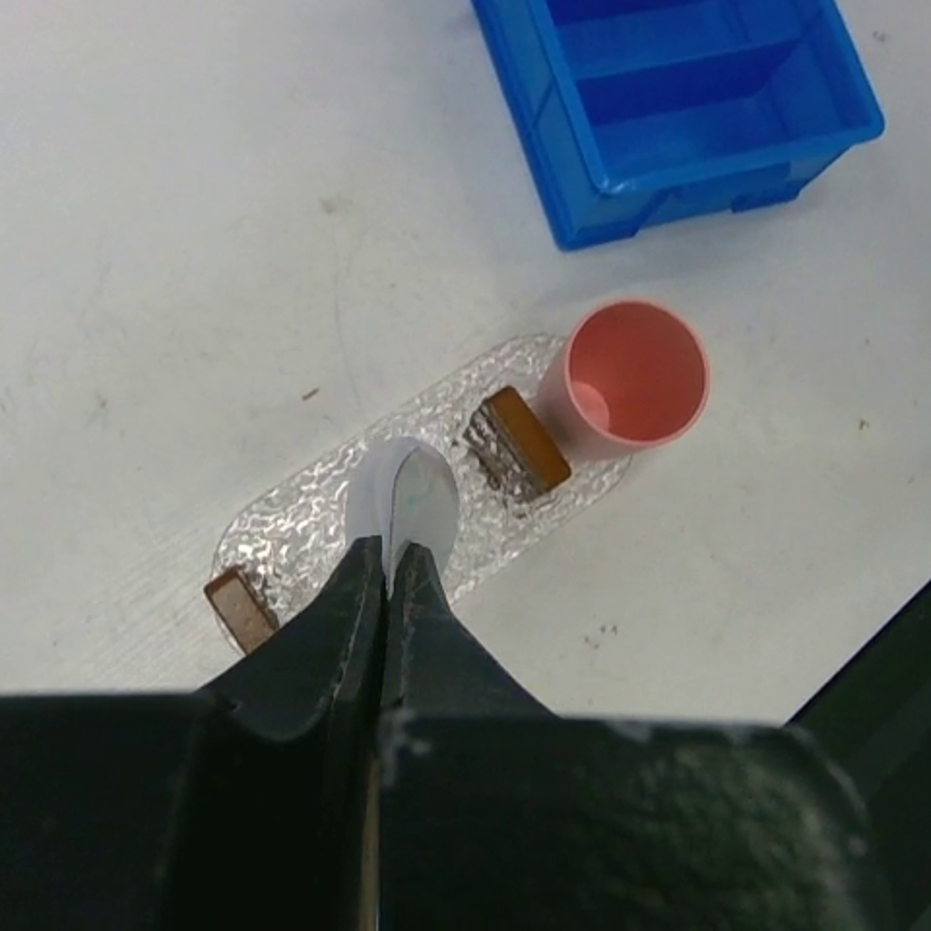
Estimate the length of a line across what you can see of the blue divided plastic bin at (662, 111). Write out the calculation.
Real size ≈ 21.2 cm
Opposite edges: (517, 126), (854, 50)
Size in pixels = √((854 - 517)² + (126 - 50)²) = 345 px
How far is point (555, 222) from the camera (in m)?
0.509
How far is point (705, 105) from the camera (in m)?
0.545
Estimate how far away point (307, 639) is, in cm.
9.4
